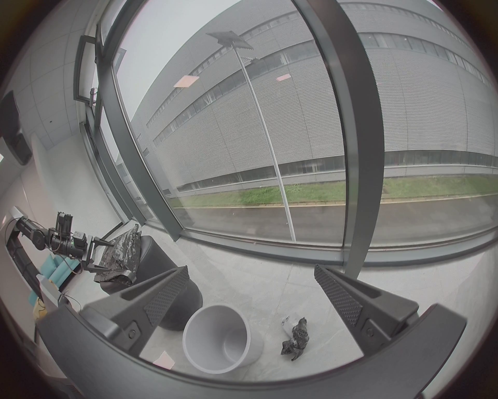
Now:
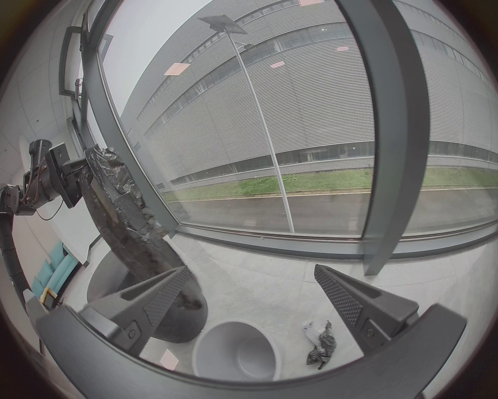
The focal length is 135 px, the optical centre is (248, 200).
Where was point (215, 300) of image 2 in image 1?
[210, 296]
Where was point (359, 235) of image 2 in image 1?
[341, 244]
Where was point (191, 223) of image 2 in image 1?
[194, 228]
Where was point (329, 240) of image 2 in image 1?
[313, 248]
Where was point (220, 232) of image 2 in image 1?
[219, 237]
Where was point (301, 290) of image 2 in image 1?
[284, 290]
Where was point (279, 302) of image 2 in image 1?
[264, 300]
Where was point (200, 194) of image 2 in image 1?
[203, 202]
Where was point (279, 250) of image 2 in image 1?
[268, 255]
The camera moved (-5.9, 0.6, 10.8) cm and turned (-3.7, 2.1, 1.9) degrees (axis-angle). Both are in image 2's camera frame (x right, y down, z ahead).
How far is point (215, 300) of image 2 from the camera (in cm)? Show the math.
In image 1: (210, 296)
Lens distortion: too large to triangulate
Depth by eye ≈ 56.3 cm
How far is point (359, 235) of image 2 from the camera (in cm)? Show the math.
In image 1: (341, 244)
Lens distortion: too large to triangulate
Depth by eye ≈ 49.9 cm
